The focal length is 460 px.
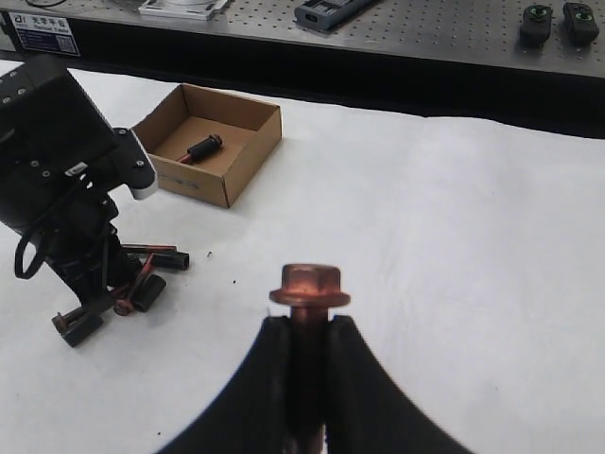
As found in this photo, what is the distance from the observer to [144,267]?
1.541ft

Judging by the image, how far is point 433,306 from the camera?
44.8cm

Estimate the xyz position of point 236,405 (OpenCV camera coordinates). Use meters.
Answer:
(-0.012, 0.033, 0.076)

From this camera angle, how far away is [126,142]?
36.1cm

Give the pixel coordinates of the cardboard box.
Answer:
[248,142]

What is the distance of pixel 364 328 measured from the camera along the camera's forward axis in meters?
0.434

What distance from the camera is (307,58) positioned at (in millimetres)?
740

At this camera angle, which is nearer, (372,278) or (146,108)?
(372,278)

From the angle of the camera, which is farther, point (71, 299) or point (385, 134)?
point (385, 134)

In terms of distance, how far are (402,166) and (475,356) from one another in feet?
0.848

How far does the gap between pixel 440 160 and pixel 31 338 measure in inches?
19.48

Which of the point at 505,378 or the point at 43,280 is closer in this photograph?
the point at 505,378

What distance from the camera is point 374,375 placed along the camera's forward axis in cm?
8.7

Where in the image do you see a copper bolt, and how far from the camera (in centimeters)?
(311, 285), 11.1 centimeters

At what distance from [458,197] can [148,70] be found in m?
0.572

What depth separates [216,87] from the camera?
0.777 metres

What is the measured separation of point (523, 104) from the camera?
731 millimetres

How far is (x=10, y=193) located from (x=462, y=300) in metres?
0.390

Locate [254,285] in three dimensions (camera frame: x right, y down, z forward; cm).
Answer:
(-5.4, 8.1, 47.1)
